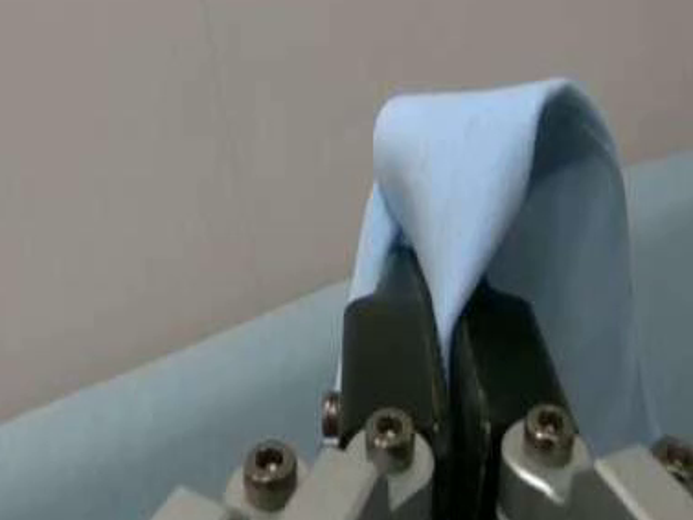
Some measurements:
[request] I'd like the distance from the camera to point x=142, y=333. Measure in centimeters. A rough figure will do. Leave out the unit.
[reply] 67
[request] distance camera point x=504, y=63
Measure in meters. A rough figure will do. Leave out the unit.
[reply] 0.76
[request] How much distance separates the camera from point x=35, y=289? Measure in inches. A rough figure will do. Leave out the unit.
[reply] 24
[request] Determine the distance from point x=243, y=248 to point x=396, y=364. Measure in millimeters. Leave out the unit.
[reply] 598
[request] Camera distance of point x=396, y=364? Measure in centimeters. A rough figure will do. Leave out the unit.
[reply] 12
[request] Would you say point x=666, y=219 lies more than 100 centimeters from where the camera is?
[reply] no
